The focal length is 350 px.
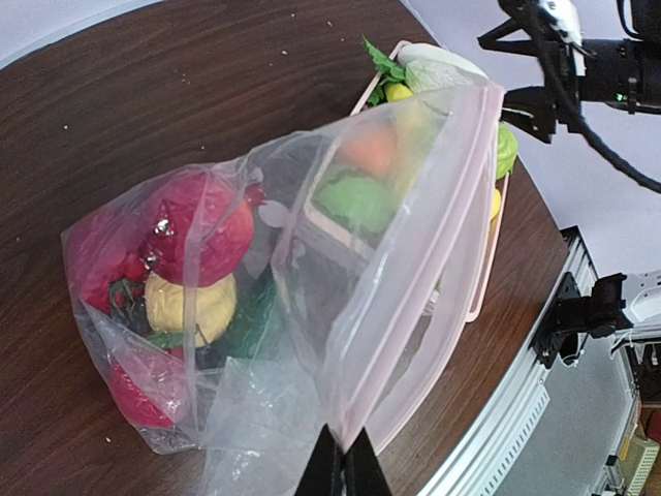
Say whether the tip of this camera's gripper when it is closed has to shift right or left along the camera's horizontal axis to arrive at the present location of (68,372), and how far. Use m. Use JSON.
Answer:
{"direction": "left", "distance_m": 0.238}

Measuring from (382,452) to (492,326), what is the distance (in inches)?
9.14

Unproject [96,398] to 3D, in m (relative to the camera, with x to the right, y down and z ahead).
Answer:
(-0.212, 0.122, 0.236)

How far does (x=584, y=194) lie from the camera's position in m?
0.566

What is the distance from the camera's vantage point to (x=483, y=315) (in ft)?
1.465

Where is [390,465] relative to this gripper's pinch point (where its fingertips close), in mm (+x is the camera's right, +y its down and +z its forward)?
(57, 180, 249)

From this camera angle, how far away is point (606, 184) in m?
0.515

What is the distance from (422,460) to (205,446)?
0.253 meters

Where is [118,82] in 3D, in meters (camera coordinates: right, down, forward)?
(-0.242, -0.193, 0.294)

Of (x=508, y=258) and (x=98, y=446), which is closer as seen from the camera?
(x=98, y=446)

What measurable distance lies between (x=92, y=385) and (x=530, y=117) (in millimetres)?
442

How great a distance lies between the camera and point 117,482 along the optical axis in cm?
22.4

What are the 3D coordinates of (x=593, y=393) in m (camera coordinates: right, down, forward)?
(0.536, 0.283, 0.560)

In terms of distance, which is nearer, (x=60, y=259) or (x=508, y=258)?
(x=60, y=259)

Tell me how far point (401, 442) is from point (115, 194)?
39.8 centimetres

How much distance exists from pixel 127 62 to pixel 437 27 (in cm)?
55.9

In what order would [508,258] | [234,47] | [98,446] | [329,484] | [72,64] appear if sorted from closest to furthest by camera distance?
[329,484] → [98,446] → [72,64] → [234,47] → [508,258]

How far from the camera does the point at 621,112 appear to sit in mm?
417

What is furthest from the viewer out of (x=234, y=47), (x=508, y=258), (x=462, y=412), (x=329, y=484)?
(x=508, y=258)

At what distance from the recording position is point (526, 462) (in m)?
0.437

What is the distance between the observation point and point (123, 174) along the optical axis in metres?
0.285

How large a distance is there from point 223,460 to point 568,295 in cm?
61.1

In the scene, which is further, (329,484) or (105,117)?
(105,117)

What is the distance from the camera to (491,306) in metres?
0.457

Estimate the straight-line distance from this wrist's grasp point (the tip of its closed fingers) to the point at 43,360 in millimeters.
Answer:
293

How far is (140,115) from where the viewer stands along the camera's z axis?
301 millimetres

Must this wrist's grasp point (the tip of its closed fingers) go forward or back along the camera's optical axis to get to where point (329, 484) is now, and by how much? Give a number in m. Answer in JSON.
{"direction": "back", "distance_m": 0.030}
